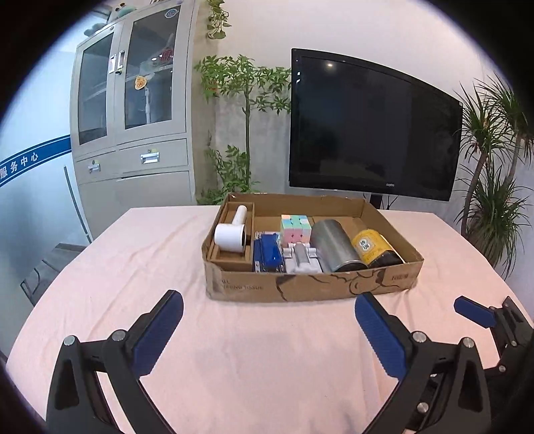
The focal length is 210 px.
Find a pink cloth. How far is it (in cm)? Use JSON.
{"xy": [134, 267], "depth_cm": 42.4}
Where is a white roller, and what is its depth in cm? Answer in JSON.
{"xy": [230, 235], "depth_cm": 40.8}
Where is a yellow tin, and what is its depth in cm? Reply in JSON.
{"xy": [372, 247], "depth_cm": 38.1}
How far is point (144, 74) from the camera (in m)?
0.622
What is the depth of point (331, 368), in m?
0.246
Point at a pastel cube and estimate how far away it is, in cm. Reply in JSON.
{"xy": [294, 228], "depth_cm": 43.0}
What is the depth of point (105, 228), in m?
0.982
